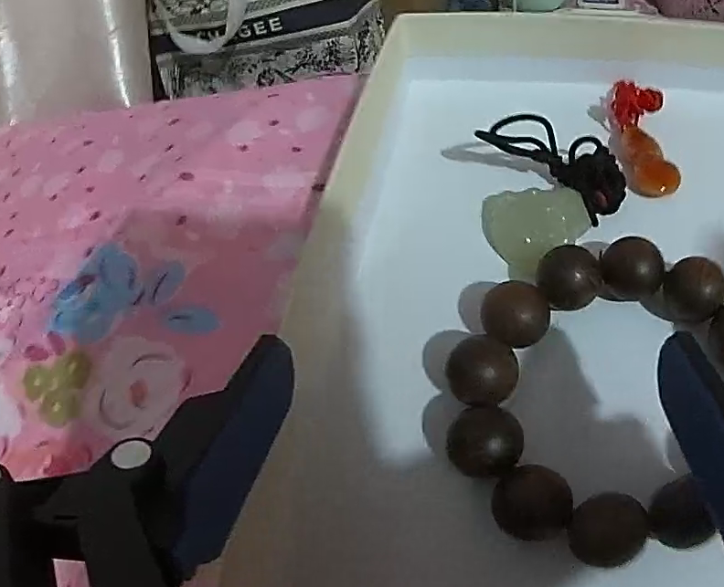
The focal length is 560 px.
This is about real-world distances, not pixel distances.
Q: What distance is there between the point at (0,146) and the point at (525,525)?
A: 337 millimeters
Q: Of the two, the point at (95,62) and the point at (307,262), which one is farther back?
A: The point at (95,62)
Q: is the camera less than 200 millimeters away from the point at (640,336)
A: Yes
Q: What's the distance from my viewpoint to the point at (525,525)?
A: 119 millimeters
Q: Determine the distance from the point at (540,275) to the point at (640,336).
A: 36 millimeters
